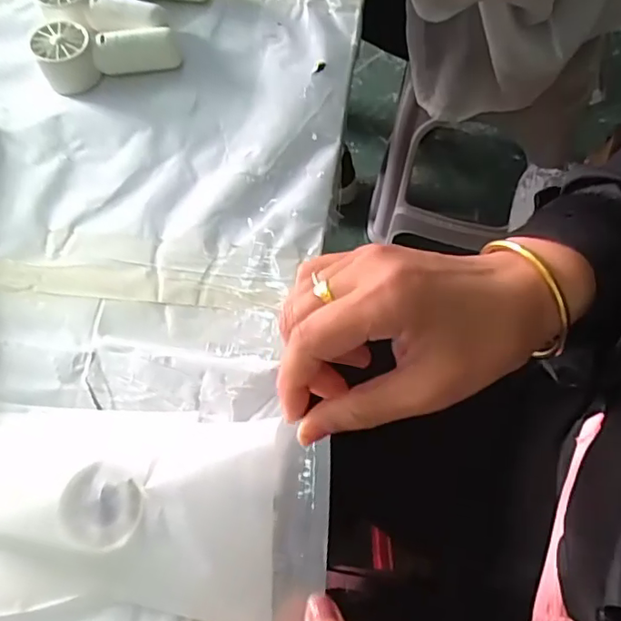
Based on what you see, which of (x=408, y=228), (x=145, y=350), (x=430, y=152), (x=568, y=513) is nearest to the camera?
(x=568, y=513)

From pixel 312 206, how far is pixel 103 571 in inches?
9.96

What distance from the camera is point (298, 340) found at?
249mm

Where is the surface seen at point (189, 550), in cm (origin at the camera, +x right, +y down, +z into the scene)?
(-5.8, 11.4, 26.5)

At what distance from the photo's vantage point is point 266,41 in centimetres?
46.8

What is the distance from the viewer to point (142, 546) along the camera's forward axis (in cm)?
26.7

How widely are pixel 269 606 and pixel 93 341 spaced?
189mm

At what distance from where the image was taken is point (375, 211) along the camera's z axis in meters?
1.219

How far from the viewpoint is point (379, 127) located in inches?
55.09

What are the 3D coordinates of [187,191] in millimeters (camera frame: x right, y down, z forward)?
(-89, -86, 402)

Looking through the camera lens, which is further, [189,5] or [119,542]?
[189,5]

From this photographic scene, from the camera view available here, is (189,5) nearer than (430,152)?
Yes

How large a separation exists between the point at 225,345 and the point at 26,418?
123mm

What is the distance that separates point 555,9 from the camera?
633 millimetres

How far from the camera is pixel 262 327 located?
13.88 inches

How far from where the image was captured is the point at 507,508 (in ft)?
1.392

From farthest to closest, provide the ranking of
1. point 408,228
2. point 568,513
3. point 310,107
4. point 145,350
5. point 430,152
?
point 430,152, point 408,228, point 310,107, point 145,350, point 568,513

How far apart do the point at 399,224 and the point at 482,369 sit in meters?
0.896

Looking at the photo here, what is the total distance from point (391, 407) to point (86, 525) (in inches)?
6.32

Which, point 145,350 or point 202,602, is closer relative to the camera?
point 202,602

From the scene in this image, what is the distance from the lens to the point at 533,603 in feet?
1.037

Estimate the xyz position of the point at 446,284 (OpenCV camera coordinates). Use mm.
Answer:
(60, -11, 246)

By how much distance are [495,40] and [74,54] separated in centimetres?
47.1
